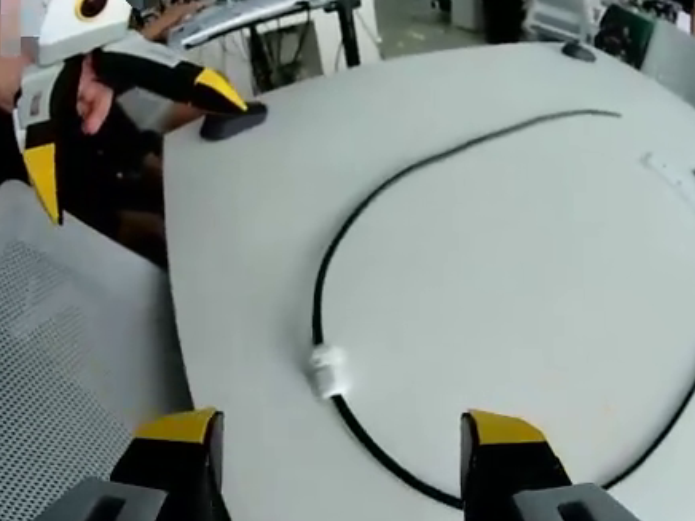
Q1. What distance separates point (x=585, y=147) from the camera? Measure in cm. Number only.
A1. 34.2

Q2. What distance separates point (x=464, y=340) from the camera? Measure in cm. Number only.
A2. 21.3

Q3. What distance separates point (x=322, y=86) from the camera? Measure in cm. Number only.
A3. 50.1

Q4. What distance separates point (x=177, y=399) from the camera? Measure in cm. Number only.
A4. 22.2

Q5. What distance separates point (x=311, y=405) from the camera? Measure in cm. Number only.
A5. 19.6

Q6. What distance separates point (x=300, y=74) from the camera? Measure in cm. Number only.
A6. 219.0

